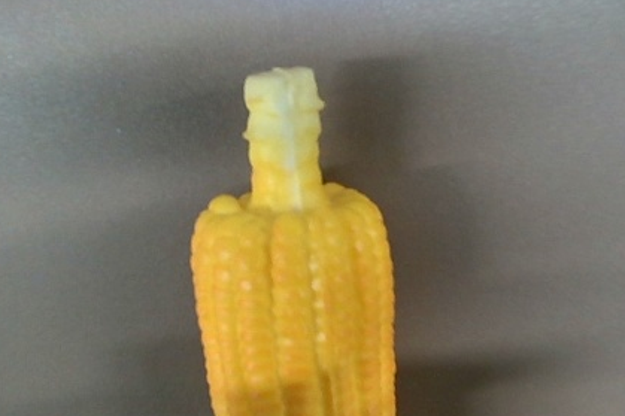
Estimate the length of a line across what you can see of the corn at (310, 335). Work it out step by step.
True size ≈ 4.6 cm
Edges: (202, 338), (392, 334)
Size in the image = sqrt((392 - 202)^2 + (338 - 334)^2) = 190 px
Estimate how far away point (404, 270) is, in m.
0.169
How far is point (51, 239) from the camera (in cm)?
16.7
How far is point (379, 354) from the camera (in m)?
0.140
